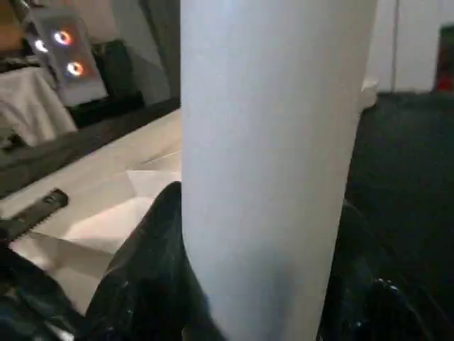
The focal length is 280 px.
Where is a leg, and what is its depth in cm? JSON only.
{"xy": [277, 163], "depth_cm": 5.4}
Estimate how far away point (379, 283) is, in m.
0.061
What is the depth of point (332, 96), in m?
0.051
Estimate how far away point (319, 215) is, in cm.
6.0
